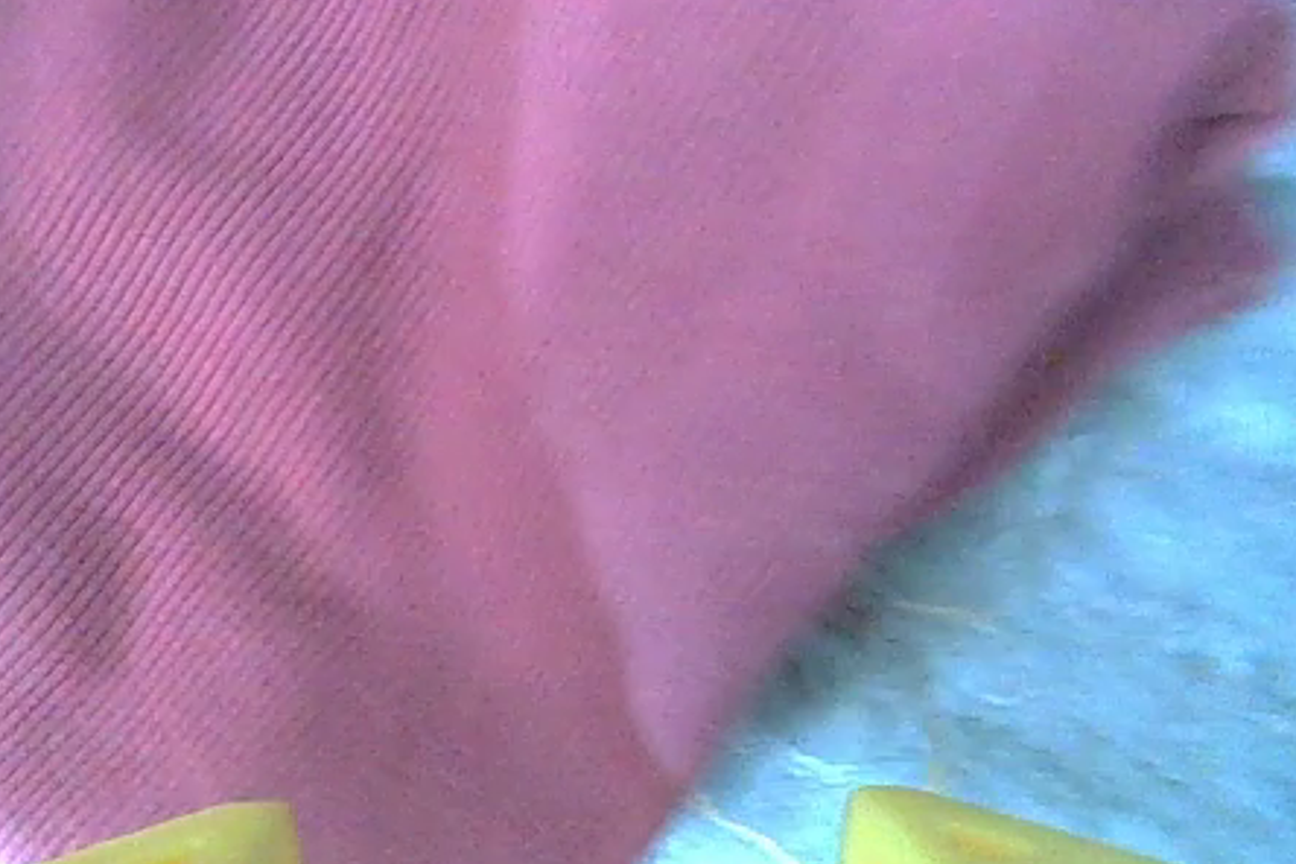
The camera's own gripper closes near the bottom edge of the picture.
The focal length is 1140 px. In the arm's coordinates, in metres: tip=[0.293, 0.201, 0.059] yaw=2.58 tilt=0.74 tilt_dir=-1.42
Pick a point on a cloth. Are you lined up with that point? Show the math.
Cloth: at (325, 243)
Where the gripper would land if lowered vertically: (768, 755)
Gap right in the picture ~ -0.045 m
Gap up in the picture ~ 0.062 m
Picture right, in the arm's axes = (cos(yaw), sin(yaw)) = (cos(2.58), sin(2.58)) = (-0.846, 0.533)
Picture up, in the arm's axes = (-sin(yaw), cos(yaw)) = (-0.533, -0.846)
Move = gap right * picture right + gap up * picture up = -0.045 * (-0.846, 0.533) + 0.062 * (-0.533, -0.846) = (0.005, -0.076) m
Goal = tip + move = (0.293, 0.201) + (0.005, -0.076) = (0.298, 0.125) m
Distance to move = sqrt(0.005**2 + (-0.076)**2) = 0.076 m
Lined up (within 0.02 m)? 0.076 >= 0.02, so no
